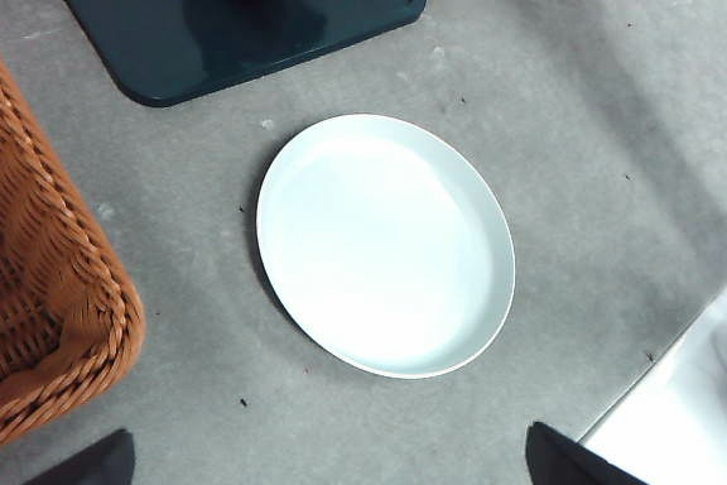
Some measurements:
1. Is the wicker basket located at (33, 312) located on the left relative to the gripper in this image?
yes
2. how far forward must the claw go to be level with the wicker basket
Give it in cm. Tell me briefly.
Close to 17.4 cm.
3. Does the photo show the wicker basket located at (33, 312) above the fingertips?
Yes.
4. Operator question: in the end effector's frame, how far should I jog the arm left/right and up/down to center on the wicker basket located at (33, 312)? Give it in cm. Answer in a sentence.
Move 15.6 cm left and 3.8 cm down.
